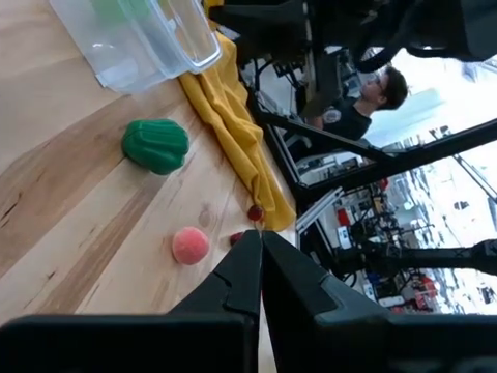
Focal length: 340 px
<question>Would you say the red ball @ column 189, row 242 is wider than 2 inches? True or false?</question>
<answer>false</answer>
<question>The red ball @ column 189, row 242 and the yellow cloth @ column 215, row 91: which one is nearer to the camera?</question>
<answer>The closer one is the red ball.</answer>
